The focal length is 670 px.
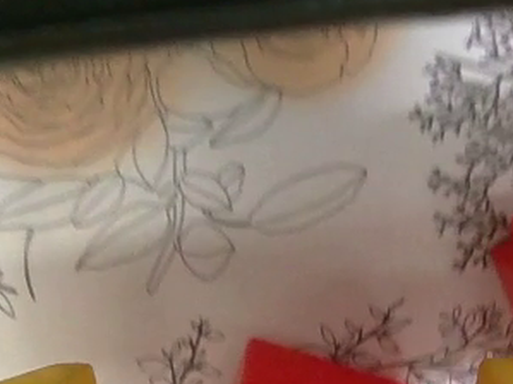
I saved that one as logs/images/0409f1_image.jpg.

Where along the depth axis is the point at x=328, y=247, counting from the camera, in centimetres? 11 centimetres
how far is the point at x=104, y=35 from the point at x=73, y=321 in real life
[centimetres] 6 centimetres
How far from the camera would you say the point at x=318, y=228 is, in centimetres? 11 centimetres
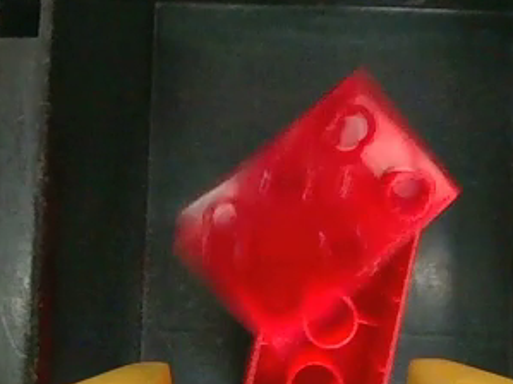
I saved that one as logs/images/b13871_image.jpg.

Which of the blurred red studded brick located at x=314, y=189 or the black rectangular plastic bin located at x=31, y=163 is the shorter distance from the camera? the black rectangular plastic bin
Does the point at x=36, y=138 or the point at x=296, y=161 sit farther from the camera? the point at x=296, y=161
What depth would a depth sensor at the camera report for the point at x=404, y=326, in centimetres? 18 centimetres
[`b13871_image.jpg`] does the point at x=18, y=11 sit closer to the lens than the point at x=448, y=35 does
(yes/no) yes
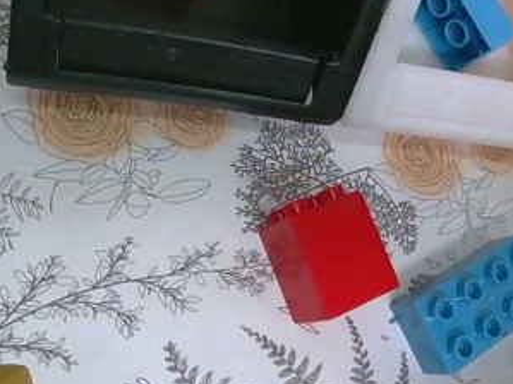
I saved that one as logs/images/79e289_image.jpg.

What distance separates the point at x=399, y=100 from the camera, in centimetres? 25 centimetres
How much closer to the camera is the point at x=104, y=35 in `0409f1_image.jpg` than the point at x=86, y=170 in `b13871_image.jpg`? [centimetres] 5 centimetres
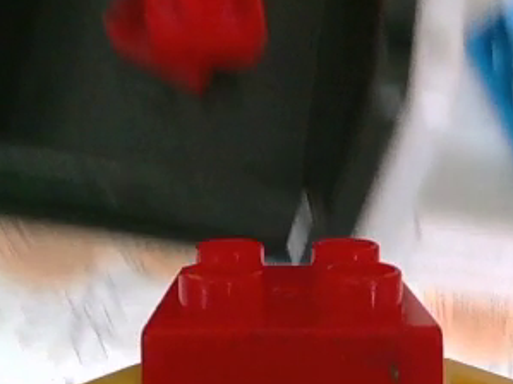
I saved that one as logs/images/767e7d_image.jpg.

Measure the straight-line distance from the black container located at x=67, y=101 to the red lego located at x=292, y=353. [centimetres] 17 centimetres
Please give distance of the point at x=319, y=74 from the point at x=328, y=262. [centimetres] 16 centimetres
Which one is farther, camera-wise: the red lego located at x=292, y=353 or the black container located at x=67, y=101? the black container
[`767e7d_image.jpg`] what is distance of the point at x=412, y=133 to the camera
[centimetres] 16 centimetres
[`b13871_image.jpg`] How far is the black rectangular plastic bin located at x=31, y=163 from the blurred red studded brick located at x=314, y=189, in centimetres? 6 centimetres
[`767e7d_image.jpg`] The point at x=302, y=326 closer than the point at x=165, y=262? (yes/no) yes
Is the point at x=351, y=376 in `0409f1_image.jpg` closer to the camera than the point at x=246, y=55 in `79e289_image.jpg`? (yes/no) yes
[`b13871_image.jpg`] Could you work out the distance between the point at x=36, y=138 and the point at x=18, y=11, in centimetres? 2 centimetres
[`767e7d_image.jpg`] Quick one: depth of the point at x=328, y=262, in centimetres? 8 centimetres
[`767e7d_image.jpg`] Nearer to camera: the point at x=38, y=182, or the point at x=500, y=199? the point at x=38, y=182
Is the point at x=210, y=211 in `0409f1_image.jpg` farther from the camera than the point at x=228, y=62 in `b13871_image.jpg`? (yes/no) no
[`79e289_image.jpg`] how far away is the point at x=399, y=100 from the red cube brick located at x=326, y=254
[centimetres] 7 centimetres
